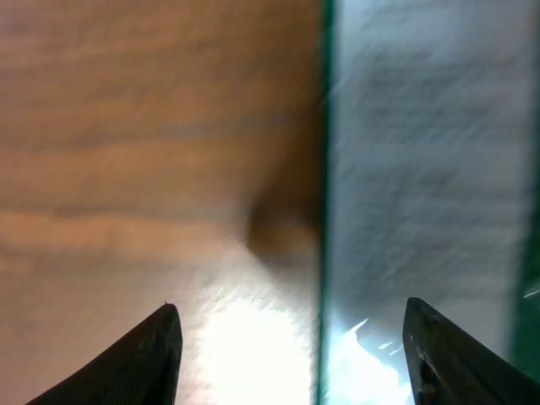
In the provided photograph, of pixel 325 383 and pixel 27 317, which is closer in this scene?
pixel 325 383

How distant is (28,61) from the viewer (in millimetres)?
137

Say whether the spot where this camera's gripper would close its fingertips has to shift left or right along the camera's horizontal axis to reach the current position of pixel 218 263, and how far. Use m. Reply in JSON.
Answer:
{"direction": "left", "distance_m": 0.022}

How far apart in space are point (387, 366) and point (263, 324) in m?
0.045

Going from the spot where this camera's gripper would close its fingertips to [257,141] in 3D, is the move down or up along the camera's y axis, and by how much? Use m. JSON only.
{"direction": "up", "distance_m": 0.055}

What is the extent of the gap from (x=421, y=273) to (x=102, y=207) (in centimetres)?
11.5

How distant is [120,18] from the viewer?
0.128 metres

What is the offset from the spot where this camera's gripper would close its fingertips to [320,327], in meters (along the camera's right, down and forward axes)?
(0.013, 0.009, 0.031)

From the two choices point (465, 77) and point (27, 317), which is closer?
point (465, 77)

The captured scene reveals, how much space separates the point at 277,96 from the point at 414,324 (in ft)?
0.261

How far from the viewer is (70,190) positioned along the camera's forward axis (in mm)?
139

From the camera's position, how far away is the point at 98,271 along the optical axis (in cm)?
14.1

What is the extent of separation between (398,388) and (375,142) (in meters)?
0.083

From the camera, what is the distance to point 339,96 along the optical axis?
0.379ft

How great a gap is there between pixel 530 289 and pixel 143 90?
144mm

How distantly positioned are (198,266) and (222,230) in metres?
0.016

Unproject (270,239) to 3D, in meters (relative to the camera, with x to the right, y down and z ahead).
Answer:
(0.000, 0.013, 0.126)

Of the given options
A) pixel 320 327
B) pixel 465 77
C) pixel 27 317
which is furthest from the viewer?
pixel 27 317

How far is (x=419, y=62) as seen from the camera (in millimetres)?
108

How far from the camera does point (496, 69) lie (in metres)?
0.103

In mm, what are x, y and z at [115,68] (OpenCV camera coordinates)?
(-54, -47, 130)

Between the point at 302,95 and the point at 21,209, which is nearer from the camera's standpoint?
the point at 302,95

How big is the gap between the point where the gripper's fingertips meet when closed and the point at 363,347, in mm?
43

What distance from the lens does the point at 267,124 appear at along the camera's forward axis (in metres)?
0.122

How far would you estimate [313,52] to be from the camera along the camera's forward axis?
116mm

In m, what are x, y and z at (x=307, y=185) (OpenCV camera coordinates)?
(0.013, -0.006, 0.121)

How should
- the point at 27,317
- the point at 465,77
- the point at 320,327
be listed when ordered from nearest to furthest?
the point at 465,77
the point at 320,327
the point at 27,317
